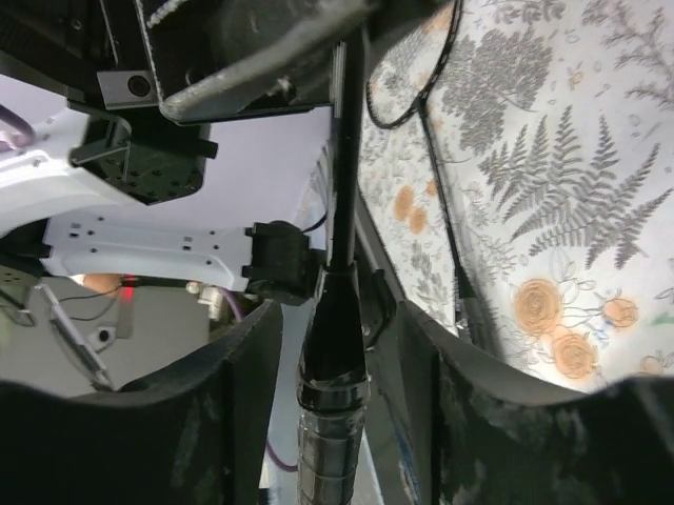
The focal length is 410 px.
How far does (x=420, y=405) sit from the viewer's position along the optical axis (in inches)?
4.13

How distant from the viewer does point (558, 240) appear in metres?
0.275

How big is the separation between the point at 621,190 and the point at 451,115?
0.203 m

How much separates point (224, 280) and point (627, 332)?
364 millimetres

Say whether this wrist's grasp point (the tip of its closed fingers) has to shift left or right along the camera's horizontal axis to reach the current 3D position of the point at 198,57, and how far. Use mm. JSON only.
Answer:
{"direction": "left", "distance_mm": 36}

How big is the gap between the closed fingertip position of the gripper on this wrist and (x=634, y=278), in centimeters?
18.2

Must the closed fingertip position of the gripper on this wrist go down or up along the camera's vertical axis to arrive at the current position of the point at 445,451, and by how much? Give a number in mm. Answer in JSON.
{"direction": "down", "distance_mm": 18}

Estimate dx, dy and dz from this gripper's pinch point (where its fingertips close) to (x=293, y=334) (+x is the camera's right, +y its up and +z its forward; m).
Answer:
(-0.084, -0.118, 0.589)

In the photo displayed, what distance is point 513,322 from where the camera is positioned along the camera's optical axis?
29.9cm

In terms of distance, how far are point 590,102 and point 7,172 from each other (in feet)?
1.279

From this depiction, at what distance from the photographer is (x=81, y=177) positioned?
258 millimetres

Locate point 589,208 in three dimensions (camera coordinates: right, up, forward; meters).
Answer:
(0.156, 0.030, 0.257)

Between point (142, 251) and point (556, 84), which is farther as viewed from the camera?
point (142, 251)

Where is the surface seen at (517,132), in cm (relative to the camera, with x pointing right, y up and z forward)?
(13.9, 9.8, 32.2)

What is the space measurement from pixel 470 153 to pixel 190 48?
30.8 centimetres

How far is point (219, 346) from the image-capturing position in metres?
0.098

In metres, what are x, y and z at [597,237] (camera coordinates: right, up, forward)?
(0.156, 0.012, 0.249)

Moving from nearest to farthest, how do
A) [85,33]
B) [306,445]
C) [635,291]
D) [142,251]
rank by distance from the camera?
1. [306,445]
2. [85,33]
3. [635,291]
4. [142,251]

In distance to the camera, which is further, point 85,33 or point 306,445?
point 85,33

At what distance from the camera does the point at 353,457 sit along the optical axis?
121 millimetres

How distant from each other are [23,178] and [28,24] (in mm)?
138

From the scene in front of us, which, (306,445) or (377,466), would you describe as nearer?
(306,445)

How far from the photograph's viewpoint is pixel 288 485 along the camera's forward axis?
2.106 ft

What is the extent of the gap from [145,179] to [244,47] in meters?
0.190

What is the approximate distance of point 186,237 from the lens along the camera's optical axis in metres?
0.438

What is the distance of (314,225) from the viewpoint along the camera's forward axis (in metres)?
0.716

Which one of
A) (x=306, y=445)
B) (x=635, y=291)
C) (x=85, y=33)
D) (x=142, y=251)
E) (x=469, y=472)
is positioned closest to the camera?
(x=469, y=472)
